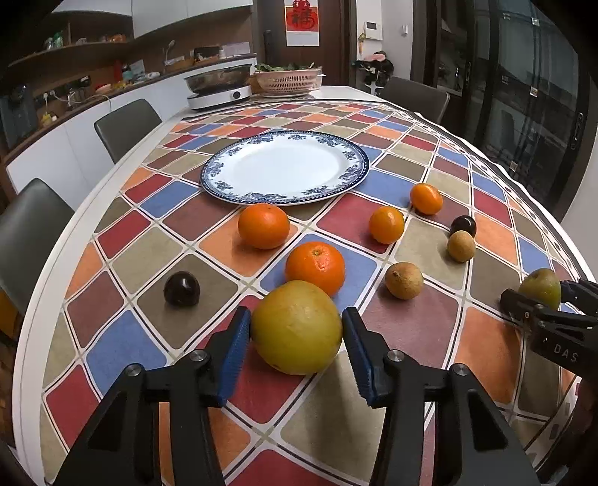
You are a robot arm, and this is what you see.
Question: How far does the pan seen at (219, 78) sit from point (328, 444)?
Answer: 34.9 inches

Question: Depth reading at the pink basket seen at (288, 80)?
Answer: 24.0 inches

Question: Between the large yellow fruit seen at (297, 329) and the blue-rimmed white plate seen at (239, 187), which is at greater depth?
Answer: The blue-rimmed white plate

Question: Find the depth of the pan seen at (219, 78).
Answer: 22.6 inches

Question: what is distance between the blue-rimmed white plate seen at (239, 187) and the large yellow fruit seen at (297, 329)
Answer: 7.7 inches

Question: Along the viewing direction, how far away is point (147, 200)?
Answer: 10.3 inches

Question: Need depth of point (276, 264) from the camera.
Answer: 7.0 inches

